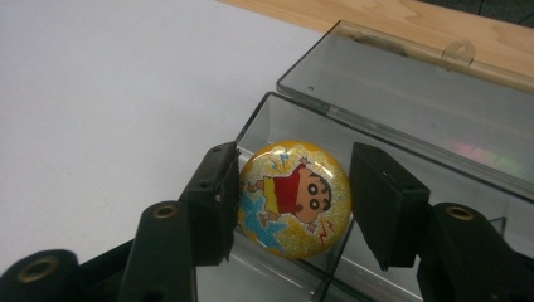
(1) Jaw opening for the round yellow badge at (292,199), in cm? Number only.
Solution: 3.5
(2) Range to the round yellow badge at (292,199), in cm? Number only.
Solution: 8.5
